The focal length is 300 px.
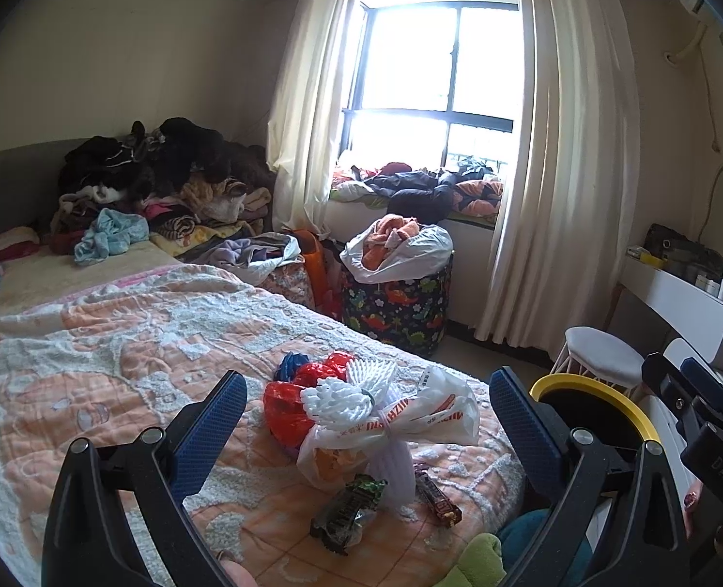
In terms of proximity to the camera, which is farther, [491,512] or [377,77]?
[377,77]

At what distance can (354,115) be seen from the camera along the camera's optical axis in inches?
91.31

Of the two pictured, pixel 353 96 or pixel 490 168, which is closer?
pixel 490 168

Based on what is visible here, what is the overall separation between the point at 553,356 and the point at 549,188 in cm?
82.8

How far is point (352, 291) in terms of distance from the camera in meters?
1.378

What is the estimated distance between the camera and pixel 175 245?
1344 mm

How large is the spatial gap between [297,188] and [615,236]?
1.753 metres

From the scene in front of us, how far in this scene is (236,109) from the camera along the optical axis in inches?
83.00

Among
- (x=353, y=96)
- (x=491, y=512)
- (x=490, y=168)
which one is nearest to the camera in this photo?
(x=491, y=512)

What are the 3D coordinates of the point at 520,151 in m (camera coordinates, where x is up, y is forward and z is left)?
(0.634, 1.081, -0.704)

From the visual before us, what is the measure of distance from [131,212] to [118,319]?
114.4cm

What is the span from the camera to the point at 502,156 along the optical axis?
188.1cm

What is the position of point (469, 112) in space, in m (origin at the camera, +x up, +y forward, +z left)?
(1.391, 1.875, -0.825)

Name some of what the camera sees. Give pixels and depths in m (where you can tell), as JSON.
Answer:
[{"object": "dark green snack wrapper", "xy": [347, 507], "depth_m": 0.188}, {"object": "slim brown bar wrapper", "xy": [438, 493], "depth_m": 0.227}, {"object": "red plastic bag", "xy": [286, 406], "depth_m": 0.261}, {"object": "peach-and-white quilted bed cover", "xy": [98, 353]}]

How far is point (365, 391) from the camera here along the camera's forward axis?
254 millimetres

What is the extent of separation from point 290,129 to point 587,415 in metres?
2.038

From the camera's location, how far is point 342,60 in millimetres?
1460

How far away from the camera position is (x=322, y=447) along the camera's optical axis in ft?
0.676
